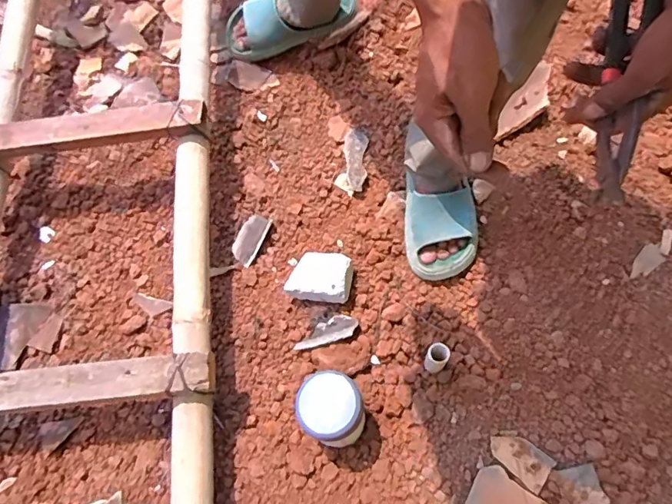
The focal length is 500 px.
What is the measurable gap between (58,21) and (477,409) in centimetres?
129.3

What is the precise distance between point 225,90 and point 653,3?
0.88 metres

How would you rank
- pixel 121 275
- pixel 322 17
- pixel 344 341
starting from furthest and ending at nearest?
pixel 322 17
pixel 121 275
pixel 344 341

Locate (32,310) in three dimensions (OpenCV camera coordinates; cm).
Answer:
(-54.3, 10.4, 89.0)

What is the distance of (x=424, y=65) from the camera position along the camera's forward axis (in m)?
0.39

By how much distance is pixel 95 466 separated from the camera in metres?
0.79

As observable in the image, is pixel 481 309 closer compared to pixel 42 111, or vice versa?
pixel 481 309

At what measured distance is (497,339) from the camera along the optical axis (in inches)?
32.76

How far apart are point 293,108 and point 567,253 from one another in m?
0.62

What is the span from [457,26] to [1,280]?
3.051 feet

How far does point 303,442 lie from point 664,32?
688 millimetres

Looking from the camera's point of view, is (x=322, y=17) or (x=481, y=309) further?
(x=322, y=17)

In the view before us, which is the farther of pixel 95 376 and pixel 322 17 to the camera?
pixel 322 17

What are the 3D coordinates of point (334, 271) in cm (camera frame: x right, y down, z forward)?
(-0.2, 3.3, 84.6)

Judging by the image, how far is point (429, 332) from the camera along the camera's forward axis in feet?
2.78

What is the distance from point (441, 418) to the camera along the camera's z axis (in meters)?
0.79

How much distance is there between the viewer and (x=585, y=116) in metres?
0.44

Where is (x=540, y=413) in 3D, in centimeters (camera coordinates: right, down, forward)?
(32.3, 25.5, 78.3)

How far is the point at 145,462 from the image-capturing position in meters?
0.79

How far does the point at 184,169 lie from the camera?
882mm

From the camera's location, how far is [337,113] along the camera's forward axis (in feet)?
3.49

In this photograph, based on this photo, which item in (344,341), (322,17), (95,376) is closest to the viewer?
(95,376)

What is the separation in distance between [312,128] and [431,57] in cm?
69.3
